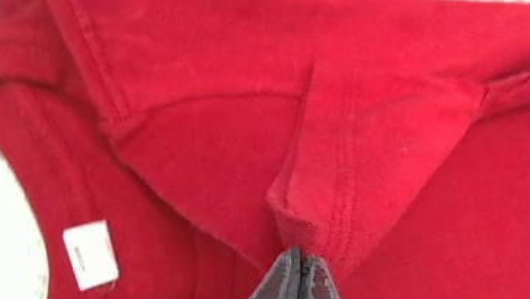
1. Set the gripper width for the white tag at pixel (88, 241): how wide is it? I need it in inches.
Roughly 0.7 in.
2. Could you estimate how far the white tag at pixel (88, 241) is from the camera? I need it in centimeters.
Around 25.5 cm.
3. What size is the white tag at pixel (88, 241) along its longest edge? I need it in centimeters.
I'd put the white tag at pixel (88, 241) at 2.7 cm.
